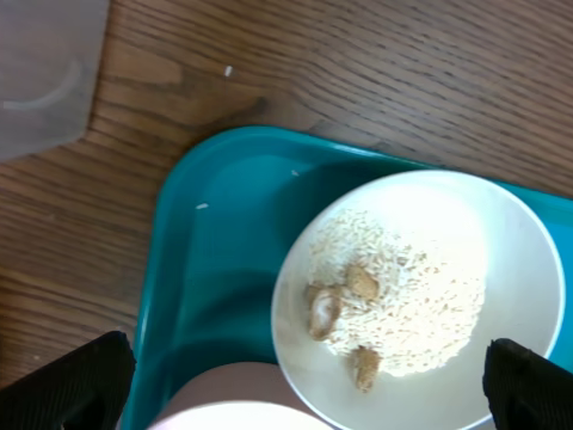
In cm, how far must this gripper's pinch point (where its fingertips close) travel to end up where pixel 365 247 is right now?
10.0

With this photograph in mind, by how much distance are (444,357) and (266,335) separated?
9.2cm

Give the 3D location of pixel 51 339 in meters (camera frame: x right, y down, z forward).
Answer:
(-0.124, 0.066, 0.211)

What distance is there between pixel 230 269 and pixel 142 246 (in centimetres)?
4.6

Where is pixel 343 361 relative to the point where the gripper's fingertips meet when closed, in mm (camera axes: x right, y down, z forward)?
(23, 39, 95)

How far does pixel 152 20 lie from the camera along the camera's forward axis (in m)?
0.174

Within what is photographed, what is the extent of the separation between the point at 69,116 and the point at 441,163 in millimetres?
171

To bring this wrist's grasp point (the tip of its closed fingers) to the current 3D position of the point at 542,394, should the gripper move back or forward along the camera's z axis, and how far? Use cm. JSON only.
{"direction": "back", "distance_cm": 2.5}

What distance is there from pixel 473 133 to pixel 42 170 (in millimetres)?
208

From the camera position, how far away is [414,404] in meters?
0.178

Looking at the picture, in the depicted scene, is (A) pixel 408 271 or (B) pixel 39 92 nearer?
(B) pixel 39 92

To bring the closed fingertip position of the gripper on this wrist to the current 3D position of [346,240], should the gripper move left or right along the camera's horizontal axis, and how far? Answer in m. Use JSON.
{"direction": "right", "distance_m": 0.025}

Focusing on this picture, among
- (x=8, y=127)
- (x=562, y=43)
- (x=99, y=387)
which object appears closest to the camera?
(x=99, y=387)

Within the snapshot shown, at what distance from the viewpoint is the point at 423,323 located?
18.6cm

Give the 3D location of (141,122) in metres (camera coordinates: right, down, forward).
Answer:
(-0.067, -0.043, 0.185)

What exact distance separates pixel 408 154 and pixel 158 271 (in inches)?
5.23

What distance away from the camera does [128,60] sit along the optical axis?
17.8 cm

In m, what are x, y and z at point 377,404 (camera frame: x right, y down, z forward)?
(0.043, 0.089, 0.179)

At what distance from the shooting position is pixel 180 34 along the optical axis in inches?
6.91

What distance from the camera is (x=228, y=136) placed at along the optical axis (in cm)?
16.9

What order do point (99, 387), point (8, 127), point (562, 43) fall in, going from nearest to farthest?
point (99, 387) → point (8, 127) → point (562, 43)

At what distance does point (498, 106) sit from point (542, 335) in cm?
10.7

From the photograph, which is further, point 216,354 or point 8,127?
point 216,354

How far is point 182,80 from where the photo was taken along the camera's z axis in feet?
0.591

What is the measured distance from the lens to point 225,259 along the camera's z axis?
0.197 m

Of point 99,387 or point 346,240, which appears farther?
point 346,240

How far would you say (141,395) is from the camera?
0.204 metres
